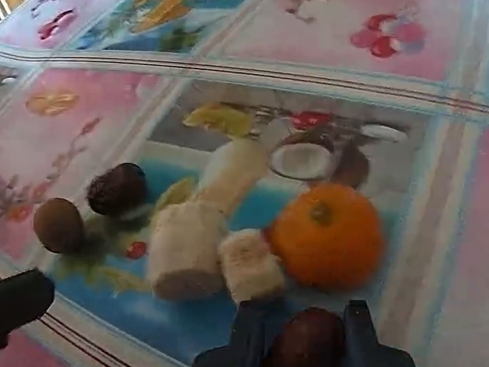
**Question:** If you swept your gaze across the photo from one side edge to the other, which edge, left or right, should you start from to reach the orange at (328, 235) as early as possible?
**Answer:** right

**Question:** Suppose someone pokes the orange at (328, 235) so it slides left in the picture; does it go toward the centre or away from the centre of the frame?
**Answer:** toward the centre

